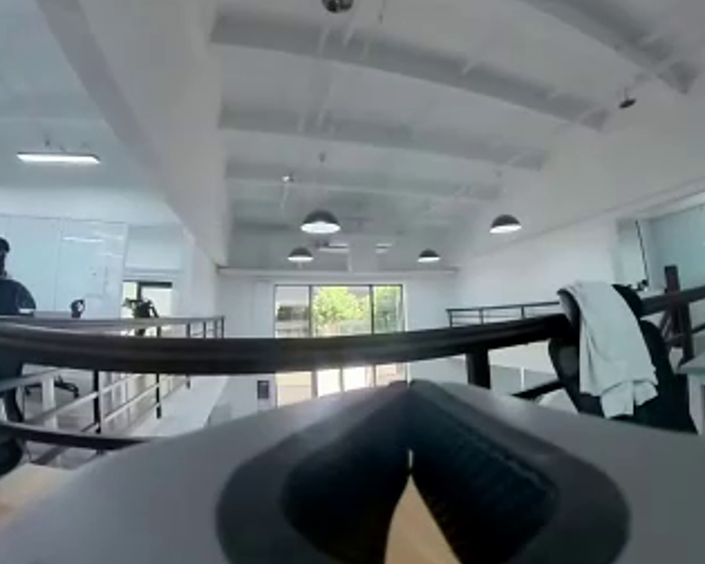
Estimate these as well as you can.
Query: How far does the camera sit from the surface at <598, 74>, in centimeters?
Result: 295.3 cm
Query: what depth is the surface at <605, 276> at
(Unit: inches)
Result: 182.3 in
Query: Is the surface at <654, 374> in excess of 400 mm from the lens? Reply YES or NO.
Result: YES
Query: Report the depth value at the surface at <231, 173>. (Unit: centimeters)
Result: 526.2 cm
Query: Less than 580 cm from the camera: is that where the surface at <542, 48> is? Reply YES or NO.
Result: YES
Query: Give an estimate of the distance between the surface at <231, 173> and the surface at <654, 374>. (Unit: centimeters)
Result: 571.0 cm
